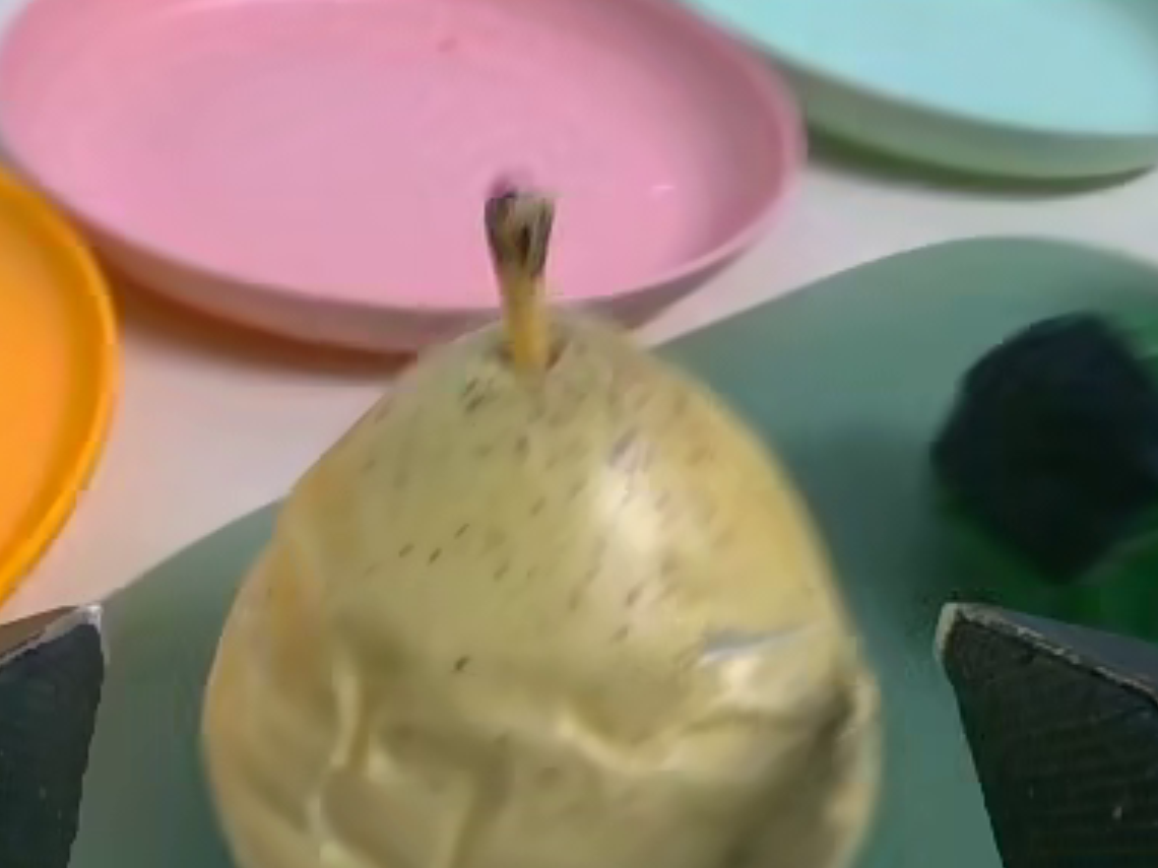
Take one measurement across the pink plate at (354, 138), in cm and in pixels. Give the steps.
True size: about 18.8 cm
Edges: (1, 138), (799, 138)
Size in pixels = 799 - 1 = 798 px
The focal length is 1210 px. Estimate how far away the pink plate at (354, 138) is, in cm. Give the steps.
Distance from the camera = focal length * true size / size in pixels = 1210 * 18.8 / 798 = 28.5 cm
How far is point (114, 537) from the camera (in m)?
0.210
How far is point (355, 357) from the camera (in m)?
0.252
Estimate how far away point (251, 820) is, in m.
0.120
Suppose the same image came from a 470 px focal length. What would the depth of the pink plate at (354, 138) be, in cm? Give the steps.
Distance from the camera = focal length * true size / size in pixels = 470 * 18.8 / 798 = 11.1 cm
